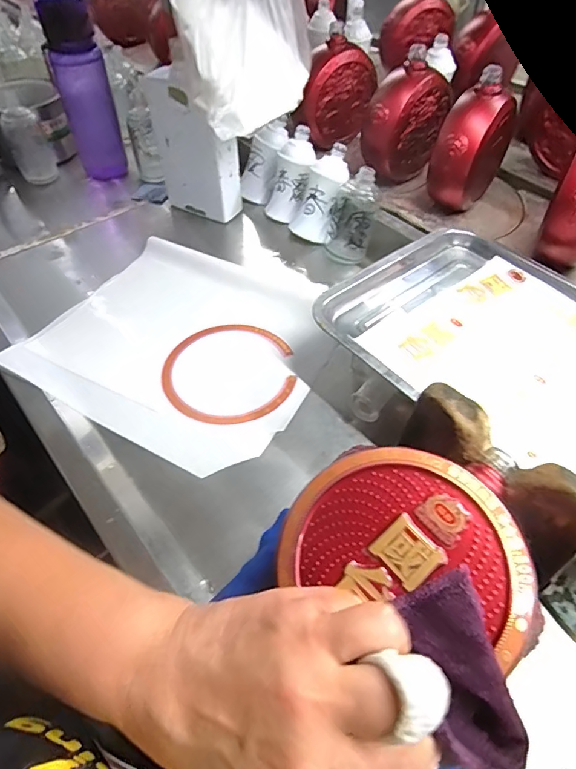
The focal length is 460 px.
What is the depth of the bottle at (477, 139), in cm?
59.1
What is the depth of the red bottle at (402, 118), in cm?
63.7
